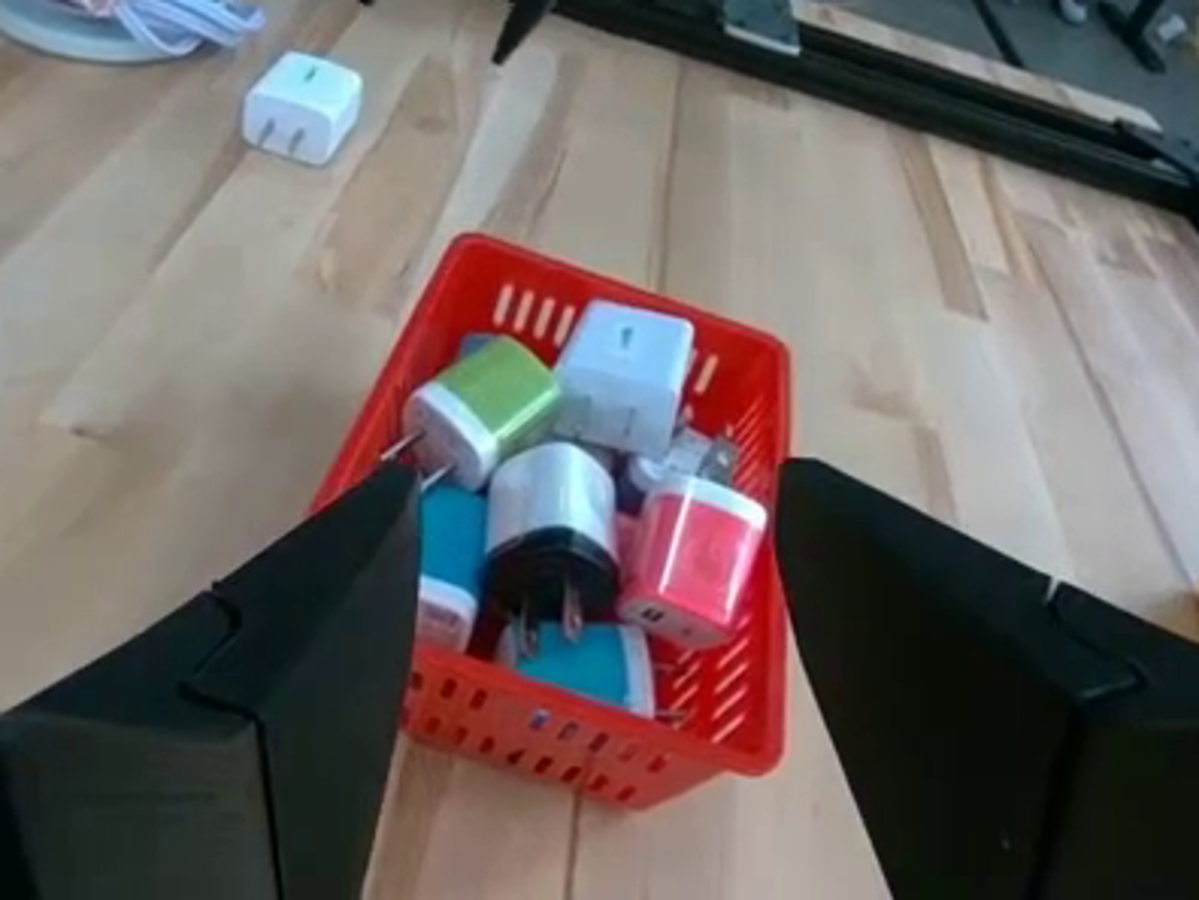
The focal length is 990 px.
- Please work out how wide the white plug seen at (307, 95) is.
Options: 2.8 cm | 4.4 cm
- 4.4 cm
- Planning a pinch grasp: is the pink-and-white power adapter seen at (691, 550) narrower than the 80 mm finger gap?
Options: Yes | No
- Yes
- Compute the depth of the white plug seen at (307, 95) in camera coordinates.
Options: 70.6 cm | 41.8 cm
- 41.8 cm
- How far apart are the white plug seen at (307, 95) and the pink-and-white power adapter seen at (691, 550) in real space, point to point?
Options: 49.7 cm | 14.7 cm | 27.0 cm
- 27.0 cm
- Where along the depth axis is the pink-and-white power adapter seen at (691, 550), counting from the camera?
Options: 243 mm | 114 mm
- 243 mm
